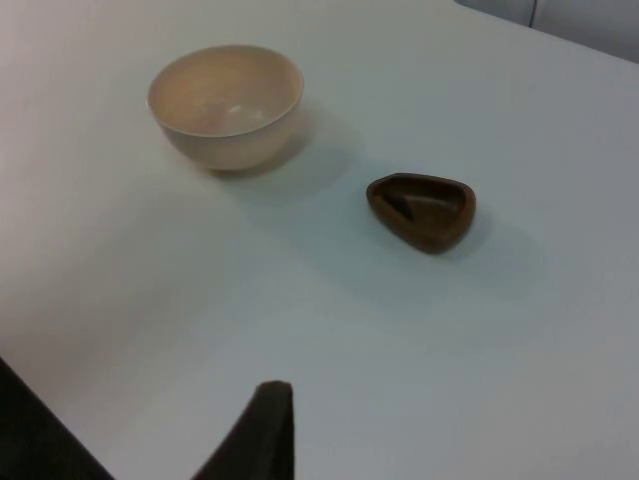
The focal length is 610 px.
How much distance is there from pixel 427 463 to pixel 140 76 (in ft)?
1.768

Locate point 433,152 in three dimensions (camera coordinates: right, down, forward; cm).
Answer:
(11.3, -10.3, 59.8)

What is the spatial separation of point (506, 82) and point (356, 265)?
308mm

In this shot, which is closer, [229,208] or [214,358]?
[214,358]

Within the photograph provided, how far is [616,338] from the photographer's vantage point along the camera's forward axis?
1.481ft

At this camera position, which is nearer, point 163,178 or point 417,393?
point 417,393

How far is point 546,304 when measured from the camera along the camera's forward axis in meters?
0.474

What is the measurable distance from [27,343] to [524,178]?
1.468 feet

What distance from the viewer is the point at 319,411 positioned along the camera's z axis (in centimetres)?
42.3

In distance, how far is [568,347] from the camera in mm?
448

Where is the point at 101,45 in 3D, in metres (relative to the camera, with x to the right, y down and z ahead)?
(-0.267, -0.261, 0.756)

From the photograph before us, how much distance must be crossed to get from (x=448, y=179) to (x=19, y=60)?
547mm

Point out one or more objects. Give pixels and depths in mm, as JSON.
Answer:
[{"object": "cup", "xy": [421, 209], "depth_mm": 532}, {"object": "bowl", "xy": [225, 100], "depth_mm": 633}]

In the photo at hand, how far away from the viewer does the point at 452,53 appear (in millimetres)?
711

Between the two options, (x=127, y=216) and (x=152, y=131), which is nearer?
(x=127, y=216)

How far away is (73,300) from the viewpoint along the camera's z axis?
49.7 cm

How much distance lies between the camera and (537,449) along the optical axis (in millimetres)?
399

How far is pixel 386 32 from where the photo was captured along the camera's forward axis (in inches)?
29.47
